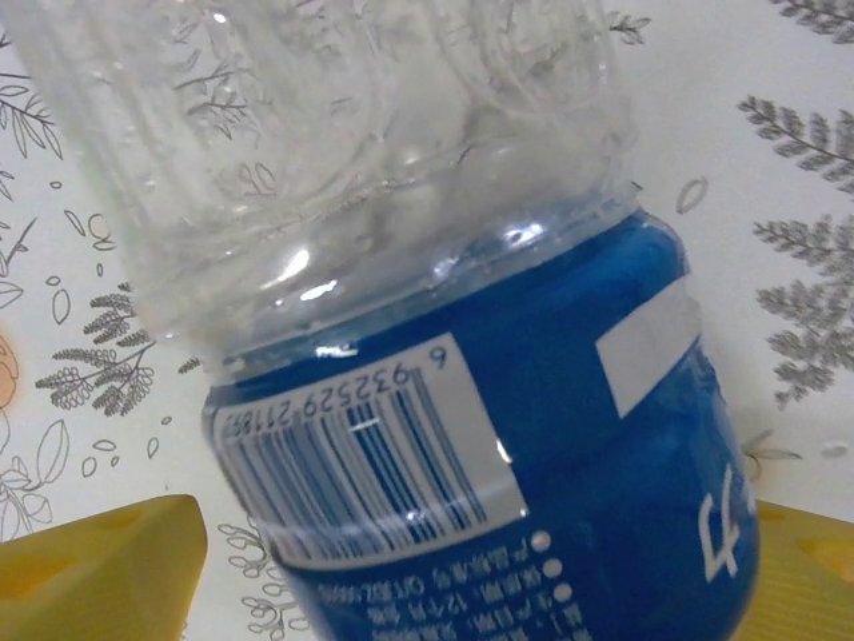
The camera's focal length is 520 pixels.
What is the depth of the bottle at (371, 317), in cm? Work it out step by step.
Actual size ≈ 9.9 cm
Edges: (210, 373), (657, 219)
Size in the image = sqrt((657 - 210)^2 + (373 - 219)^2) = 473 px
Distance from the camera = focal length * actual size / size in the image = 520 * 9.9 / 473 = 10.9 cm
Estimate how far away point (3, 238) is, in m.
0.123
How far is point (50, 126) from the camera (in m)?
0.114
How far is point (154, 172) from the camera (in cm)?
11.2
